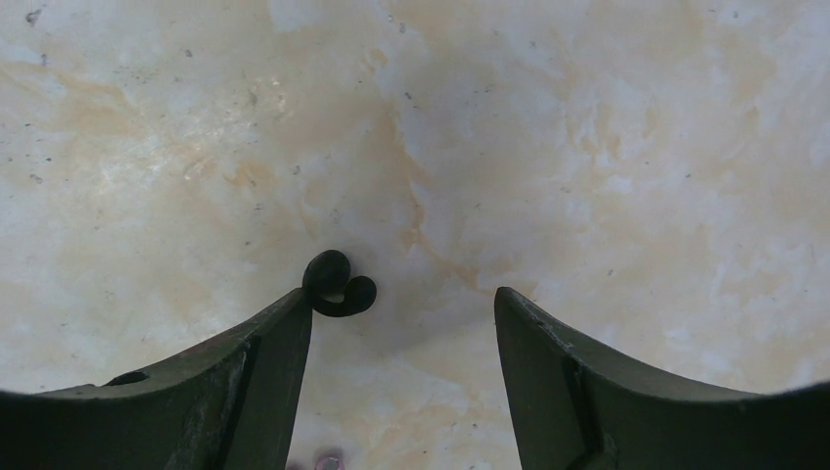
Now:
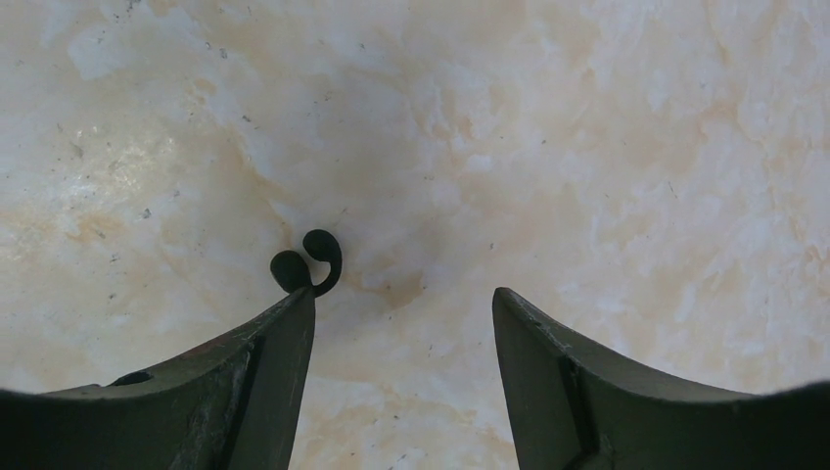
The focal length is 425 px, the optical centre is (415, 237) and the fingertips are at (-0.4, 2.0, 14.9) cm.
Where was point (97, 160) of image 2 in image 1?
[267, 110]
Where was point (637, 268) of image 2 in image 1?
[754, 330]
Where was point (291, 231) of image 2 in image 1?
[423, 215]
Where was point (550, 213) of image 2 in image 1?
[677, 252]
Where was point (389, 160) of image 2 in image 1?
[531, 163]
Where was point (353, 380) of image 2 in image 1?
[444, 378]
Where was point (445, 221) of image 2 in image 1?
[571, 237]
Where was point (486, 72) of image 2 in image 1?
[648, 93]
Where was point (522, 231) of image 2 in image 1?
[643, 264]
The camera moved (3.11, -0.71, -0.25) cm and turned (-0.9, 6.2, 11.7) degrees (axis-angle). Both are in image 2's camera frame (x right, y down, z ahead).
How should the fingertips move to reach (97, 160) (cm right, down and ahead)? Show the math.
In image 1: (267, 110)
Lens distortion: small
Without the rotation = (267, 110) rotated by (0.9, -6.2, -11.7) degrees = (188, 136)
Parallax in x = 188 − 97 = 91 px
Pixels from centre = 188 − 415 = -227 px
Depth = (focal length × move right − pixels from centre × move ahead) / parallax = (425 × 3.11 − (-227) × (-0.25)) / 91 = (1321.75 − 56.75) / 91 = 1265 / 91 = 13.9 cm
Right of the camera ≈ -10.6 cm
Down from the camera ≈ -2.6 cm
From the fingertips = (right, down, depth) − fingertips = (-10.6, -2.6, 13.9) − (-0.4, 2.0, 14.9) = (-10.2, -4.6, -1.0) cm
Would closing now pinch that exact spot? no
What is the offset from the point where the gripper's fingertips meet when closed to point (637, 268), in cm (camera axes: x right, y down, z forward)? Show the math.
In image 1: (754, 330)
Lens distortion: small
Without the rotation = (754, 330) rotated by (0.9, -6.2, -11.7) degrees = (694, 256)
Parallax in x = 694 − 637 = 57 px
Pixels from centre = 694 − 415 = 279 px
Depth = (focal length × move right − pixels from centre × move ahead) / parallax = (425 × 3.11 − 279 × (-0.25)) / 57 = (1321.75 − (-69.75)) / 57 = 1391.5 / 57 = 24.4 cm
Right of the camera ≈ 12.9 cm
Down from the camera ≈ 1.8 cm
From the fingertips = (right, down, depth) − fingertips = (12.9, 1.8, 24.4) − (-0.4, 2.0, 14.9) = (13.3, -0.2, 9.5) cm
Would closing now pinch that exact spot? no
